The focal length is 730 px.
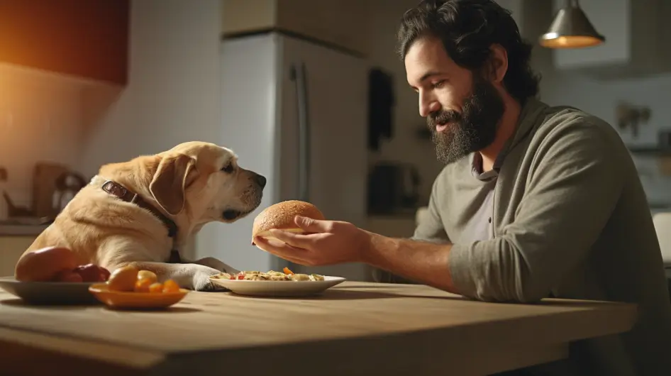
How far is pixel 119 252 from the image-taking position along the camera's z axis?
1656 mm

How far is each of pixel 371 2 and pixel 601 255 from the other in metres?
4.31

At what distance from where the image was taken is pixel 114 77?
460 cm

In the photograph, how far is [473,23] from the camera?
1799 millimetres

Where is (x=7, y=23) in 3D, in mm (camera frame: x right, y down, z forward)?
(-1797, -900, 4020)

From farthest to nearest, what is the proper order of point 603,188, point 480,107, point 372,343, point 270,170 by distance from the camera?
point 270,170, point 480,107, point 603,188, point 372,343

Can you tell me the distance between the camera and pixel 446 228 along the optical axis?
6.64 ft

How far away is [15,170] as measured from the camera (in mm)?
4277

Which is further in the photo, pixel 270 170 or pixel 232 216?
pixel 270 170

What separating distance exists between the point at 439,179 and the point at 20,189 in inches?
119

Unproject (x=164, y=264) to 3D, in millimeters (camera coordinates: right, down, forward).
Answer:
(-375, 168, 1614)

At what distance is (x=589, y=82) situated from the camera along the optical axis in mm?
5922

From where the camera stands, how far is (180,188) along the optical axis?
1796mm

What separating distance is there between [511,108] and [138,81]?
10.8 ft

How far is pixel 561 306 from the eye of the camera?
4.21 ft

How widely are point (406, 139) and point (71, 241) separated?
4332 mm

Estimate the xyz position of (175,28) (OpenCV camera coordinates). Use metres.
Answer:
(-0.98, -0.97, 4.48)

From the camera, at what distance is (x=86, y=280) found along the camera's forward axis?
1.25 meters

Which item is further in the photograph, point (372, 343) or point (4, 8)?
point (4, 8)

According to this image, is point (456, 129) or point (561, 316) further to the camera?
point (456, 129)

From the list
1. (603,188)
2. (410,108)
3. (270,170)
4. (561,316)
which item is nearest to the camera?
(561,316)

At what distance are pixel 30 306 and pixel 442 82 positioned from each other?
1069 mm

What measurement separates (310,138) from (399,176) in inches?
57.7
